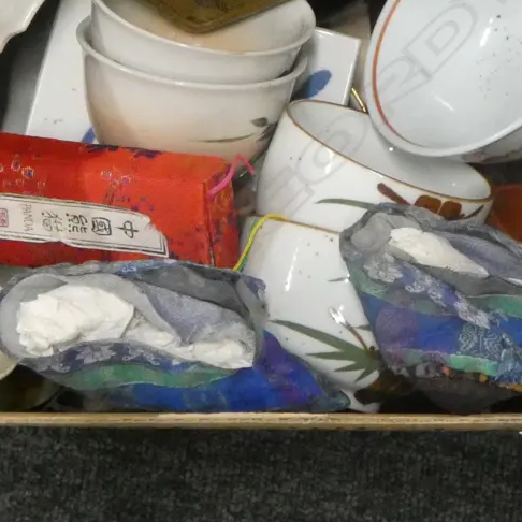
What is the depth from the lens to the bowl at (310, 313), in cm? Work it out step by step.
Opposite edges: (285, 220), (351, 408)
Actual span parallel to the image plane ~ 7.6 cm
Span in pixels = sqrt((351 - 285)**2 + (408 - 220)**2) = 199 px
Focal length ~ 2120 px
Distance = focal length * actual span / span in pixels = 2120 * 7.6 / 199 = 81.0 cm
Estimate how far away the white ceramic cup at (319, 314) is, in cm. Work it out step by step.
Opposite edges: (291, 222), (355, 410)
Actual span parallel to the image plane ~ 7.6 cm
Span in pixels = sqrt((355 - 291)**2 + (410 - 222)**2) = 199 px
Distance = focal length * actual span / span in pixels = 2120 * 7.6 / 199 = 81.0 cm
